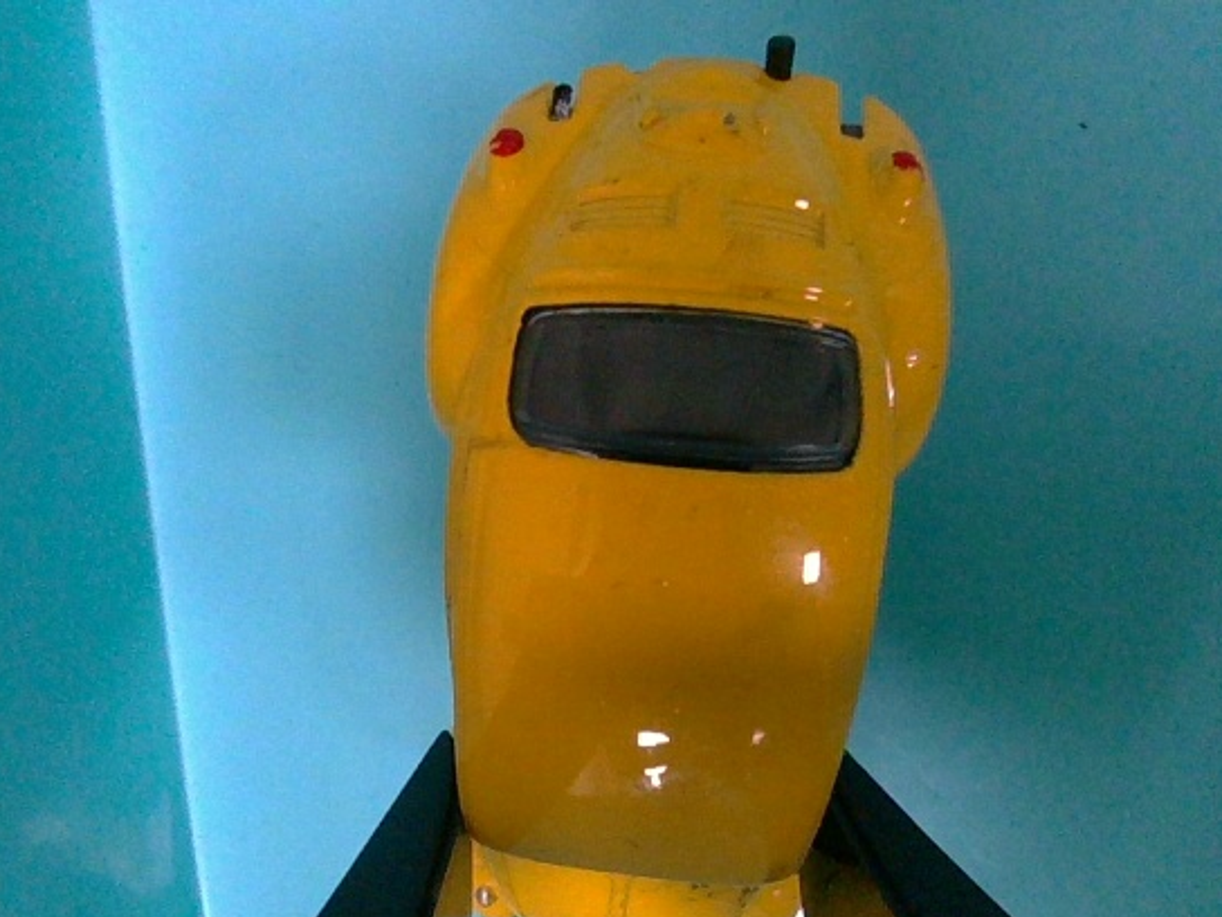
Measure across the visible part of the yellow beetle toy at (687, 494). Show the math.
Actual size ≈ 3.5 cm
Edges: (451, 471), (891, 514)
Apparent size = √((891 − 451)² + (514 − 471)²) = 442 px
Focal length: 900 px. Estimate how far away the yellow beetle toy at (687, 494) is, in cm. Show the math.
Depth = focal length × actual size ÷ apparent size = 900 × 3.5 ÷ 442 = 7.1 cm
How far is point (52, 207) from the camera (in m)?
0.139
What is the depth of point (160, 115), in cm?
15.3
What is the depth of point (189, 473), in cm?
15.6
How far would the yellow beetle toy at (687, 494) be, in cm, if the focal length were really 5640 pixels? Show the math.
Depth = focal length × actual size ÷ apparent size = 5640 × 3.5 ÷ 442 = 44.7 cm
